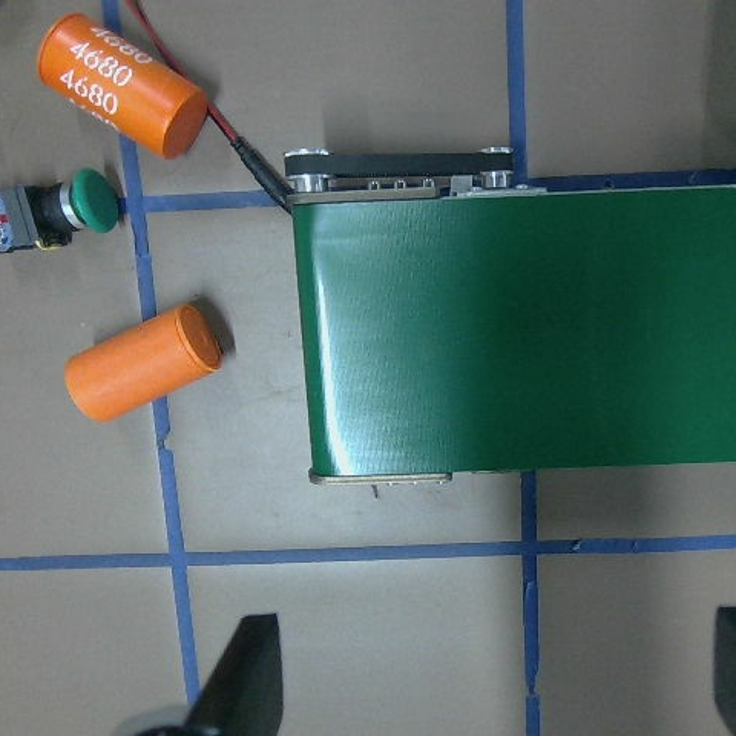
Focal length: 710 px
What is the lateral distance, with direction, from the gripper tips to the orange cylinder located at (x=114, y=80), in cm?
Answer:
The TCP must translate sideways to align with the orange cylinder located at (x=114, y=80), by 19 cm to the left.
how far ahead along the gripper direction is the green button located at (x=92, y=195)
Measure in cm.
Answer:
Measured along the approach axis, the fingertips are short of the green button located at (x=92, y=195) by 28 cm.
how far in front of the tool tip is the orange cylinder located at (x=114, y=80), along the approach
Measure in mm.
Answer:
The approach-axis offset between the TCP and the orange cylinder located at (x=114, y=80) is 252 mm.
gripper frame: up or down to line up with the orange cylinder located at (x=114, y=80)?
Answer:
To aim directly at the orange cylinder located at (x=114, y=80), the end effector must shift, in its own frame, up.
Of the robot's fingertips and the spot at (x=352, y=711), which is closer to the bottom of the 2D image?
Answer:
The spot at (x=352, y=711) is nearer the bottom of the 2D image than the robot's fingertips.
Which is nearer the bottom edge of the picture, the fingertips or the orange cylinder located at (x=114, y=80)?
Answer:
The fingertips are nearer the bottom of the picture than the orange cylinder located at (x=114, y=80).
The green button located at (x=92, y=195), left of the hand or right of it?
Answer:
Relative to my fingers, the green button located at (x=92, y=195) is on my left.
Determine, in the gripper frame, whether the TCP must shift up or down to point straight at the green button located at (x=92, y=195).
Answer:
For pointing at the green button located at (x=92, y=195), the required vertical shift in the gripper's frame is up.
